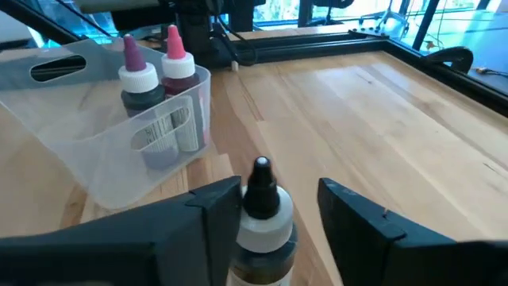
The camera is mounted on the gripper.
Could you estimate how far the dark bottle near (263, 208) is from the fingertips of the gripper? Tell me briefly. About 17 mm.
